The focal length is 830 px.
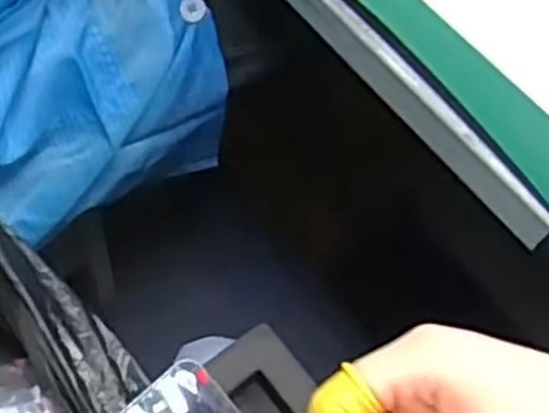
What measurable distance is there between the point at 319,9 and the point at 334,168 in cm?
52.6

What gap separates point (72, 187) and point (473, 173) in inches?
13.55

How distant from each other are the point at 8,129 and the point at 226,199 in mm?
545

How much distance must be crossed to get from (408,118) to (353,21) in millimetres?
71

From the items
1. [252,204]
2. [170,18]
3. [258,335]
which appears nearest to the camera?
[258,335]

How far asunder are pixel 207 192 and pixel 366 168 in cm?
22.4

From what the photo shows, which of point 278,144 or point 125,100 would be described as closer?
point 125,100

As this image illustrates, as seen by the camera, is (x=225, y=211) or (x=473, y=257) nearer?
(x=473, y=257)

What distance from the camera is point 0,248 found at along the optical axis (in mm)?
543

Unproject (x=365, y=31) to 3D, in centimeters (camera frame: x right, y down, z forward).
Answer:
(5.7, -11.0, 52.3)

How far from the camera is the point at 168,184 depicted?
3.737 feet

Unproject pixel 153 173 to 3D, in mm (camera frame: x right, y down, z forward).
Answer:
(-115, -32, 783)

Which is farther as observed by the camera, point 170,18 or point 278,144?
point 278,144

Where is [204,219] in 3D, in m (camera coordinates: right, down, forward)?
(-0.097, 0.016, 1.146)

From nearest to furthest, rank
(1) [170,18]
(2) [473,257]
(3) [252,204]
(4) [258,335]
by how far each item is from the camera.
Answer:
(4) [258,335], (1) [170,18], (2) [473,257], (3) [252,204]

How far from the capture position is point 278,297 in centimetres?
114.6

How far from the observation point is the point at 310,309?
3.729ft

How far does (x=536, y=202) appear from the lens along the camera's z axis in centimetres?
46.9

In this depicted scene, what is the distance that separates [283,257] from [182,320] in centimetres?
17.2

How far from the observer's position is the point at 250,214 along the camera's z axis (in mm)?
1130

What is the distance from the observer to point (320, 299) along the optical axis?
1.129 meters

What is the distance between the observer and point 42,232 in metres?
0.709

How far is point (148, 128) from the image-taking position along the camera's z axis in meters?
0.698
